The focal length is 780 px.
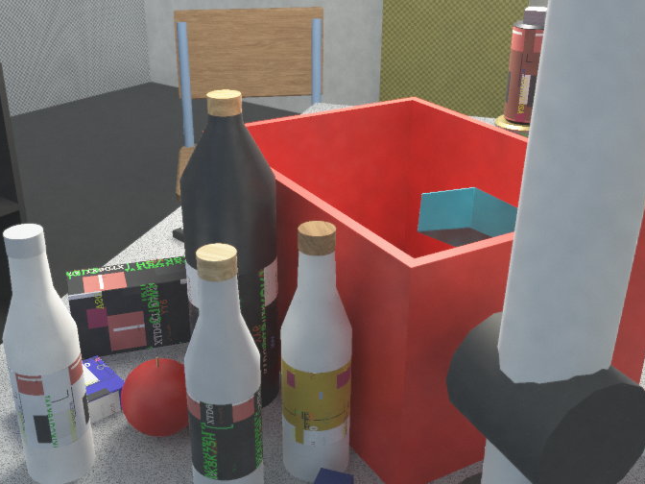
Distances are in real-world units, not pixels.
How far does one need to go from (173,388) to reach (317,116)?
39.7 centimetres

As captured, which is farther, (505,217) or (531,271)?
(505,217)

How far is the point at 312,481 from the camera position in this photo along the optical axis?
0.691m

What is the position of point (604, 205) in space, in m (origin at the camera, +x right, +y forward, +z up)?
(0.162, 0.459, 0.021)

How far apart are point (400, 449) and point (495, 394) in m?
0.150

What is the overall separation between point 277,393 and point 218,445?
0.629ft

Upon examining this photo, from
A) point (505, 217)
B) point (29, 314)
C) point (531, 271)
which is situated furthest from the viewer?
point (505, 217)

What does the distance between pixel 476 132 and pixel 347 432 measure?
41.0 cm

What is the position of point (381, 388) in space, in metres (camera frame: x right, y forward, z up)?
(0.049, 0.661, -0.123)

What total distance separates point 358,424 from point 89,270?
36.4cm

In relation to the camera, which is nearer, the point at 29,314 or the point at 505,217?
the point at 29,314

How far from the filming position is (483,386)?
546mm

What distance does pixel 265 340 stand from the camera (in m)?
0.757

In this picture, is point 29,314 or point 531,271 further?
point 29,314

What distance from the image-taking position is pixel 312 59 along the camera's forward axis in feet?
7.423

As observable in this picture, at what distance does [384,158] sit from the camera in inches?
40.70

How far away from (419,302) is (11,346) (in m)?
0.329

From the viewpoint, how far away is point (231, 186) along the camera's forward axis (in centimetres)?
67.9

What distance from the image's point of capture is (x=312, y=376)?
2.114 feet

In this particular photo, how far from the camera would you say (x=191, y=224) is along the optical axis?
0.703m

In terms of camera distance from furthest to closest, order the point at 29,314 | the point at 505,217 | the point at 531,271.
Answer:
the point at 505,217, the point at 29,314, the point at 531,271

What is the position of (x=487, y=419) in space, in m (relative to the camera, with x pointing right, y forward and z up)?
(0.113, 0.542, -0.121)

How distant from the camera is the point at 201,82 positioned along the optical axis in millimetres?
2251
